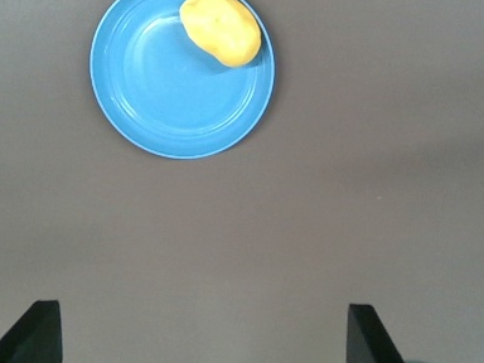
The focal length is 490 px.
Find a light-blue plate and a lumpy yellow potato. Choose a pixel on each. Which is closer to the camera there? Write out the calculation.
Light-blue plate: pixel (167, 93), depth ≈ 55.4 cm
Lumpy yellow potato: pixel (217, 20), depth ≈ 48.5 cm
Comparison: 48.5 < 55.4
Closer: lumpy yellow potato
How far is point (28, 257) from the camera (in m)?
0.610
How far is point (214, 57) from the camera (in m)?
0.543
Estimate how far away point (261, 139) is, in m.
0.570
